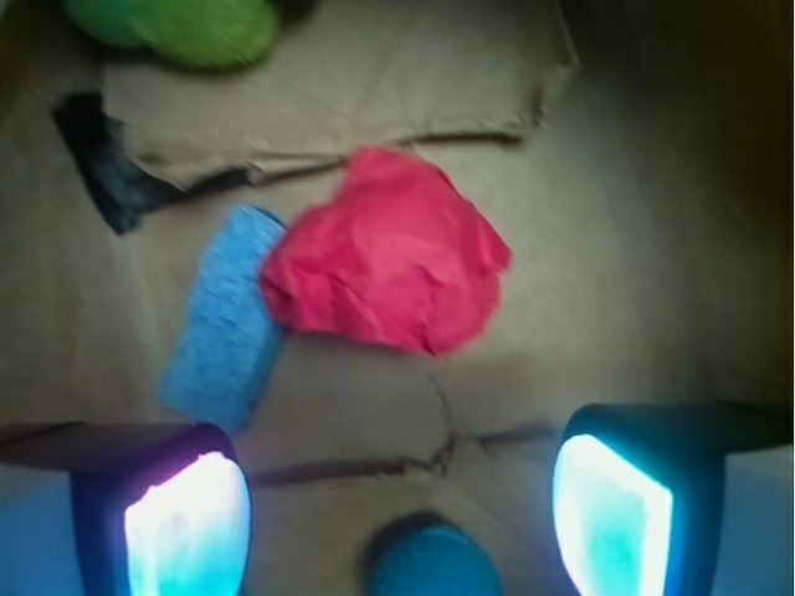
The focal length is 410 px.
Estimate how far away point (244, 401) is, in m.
0.128
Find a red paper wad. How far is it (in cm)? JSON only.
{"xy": [385, 255], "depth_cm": 9.1}
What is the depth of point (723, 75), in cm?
10.1
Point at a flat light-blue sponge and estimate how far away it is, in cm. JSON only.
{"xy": [224, 323], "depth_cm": 12.1}
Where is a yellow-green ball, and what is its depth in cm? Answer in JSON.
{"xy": [180, 25], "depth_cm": 10.6}
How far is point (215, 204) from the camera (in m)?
0.137
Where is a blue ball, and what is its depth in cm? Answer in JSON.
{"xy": [429, 559], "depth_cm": 11.3}
